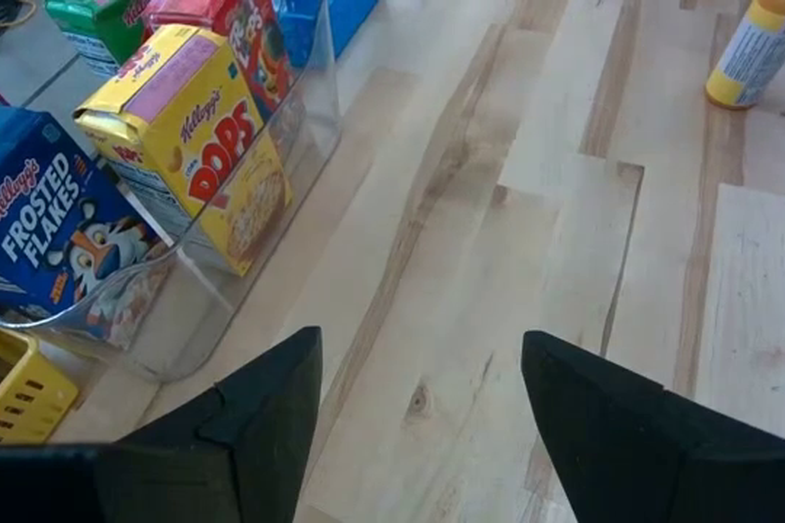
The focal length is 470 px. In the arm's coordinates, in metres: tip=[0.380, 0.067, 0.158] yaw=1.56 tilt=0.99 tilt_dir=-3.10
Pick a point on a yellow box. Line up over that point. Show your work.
Yellow box: pixel (210, 138)
Where the gripper would land: (430, 486)
Gap right in the image ≈ -0.100 m
Gap up in the image ≈ 0.142 m
Image right, in the arm's axes = (cos(yaw), sin(yaw)) = (cos(1.56), sin(1.56)) = (0.011, 1.000)
Image up, in the arm's axes = (-sin(yaw), cos(yaw)) = (-1.000, 0.011)
Move = gap right × image right + gap up × image up = -0.100 × (0.011, 1.000) + 0.142 × (-1.000, 0.011) = (-0.143, -0.098) m
Target = tip + move = (0.380, 0.067) + (-0.143, -0.098) = (0.237, -0.031) m
Length of the move = √((-0.143)² + (-0.098)²) = 0.173 m
Lined up to begin with (within 0.02 m)? 0.173 ≥ 0.02, so no
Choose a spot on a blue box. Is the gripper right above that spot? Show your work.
Blue box: pixel (21, 218)
Where the gripper would land: (430, 486)
Gap right in the image ≈ -0.176 m
Gap up in the image ≈ 0.092 m
Image right, in the arm's axes = (cos(yaw), sin(yaw)) = (cos(1.56), sin(1.56)) = (0.011, 1.000)
Image up, in the arm's axes = (-sin(yaw), cos(yaw)) = (-1.000, 0.011)
Move = gap right × image right + gap up × image up = -0.176 × (0.011, 1.000) + 0.092 × (-1.000, 0.011) = (-0.094, -0.175) m
Target = tip + move = (0.380, 0.067) + (-0.094, -0.175) = (0.286, -0.108) m
Length of the move = √((-0.094)² + (-0.175)²) = 0.199 m
Lined up (within 0.02 m)? 0.199 ≥ 0.02, so no
